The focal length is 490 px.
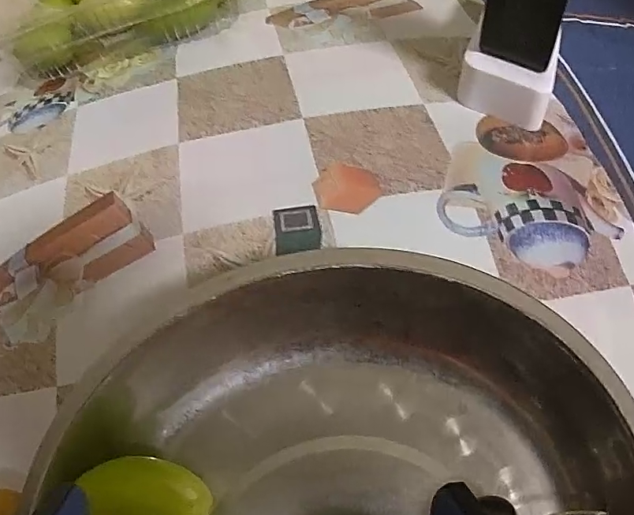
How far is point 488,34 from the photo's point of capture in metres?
0.219

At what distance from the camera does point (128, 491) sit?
134 millimetres

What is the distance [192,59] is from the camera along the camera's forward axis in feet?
0.951

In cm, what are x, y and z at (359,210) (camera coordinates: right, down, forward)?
(1.9, -2.1, 21.8)

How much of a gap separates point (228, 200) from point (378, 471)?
13.8 cm

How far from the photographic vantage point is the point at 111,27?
272mm

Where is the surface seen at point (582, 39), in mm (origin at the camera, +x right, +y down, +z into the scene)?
(194, -168, 290)

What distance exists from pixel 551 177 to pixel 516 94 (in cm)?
4.6

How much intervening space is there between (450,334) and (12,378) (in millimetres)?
196

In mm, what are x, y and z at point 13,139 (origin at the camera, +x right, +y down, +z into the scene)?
(-196, -89, 272)

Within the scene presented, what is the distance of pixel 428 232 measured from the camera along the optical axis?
0.691ft

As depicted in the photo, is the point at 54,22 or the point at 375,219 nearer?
the point at 375,219

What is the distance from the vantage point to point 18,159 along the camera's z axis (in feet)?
0.857

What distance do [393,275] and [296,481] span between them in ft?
0.271

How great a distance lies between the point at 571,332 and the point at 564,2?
15.2cm

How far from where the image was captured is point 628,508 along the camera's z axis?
0.420ft

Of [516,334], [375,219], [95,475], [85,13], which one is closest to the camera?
[95,475]

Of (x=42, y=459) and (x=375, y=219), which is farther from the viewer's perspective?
(x=375, y=219)

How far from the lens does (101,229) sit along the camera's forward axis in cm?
22.6

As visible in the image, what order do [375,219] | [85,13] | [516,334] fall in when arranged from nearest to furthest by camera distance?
[516,334]
[375,219]
[85,13]

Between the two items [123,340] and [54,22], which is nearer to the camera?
[123,340]

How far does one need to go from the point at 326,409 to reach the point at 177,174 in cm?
14.0

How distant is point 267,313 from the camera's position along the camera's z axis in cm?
17.5
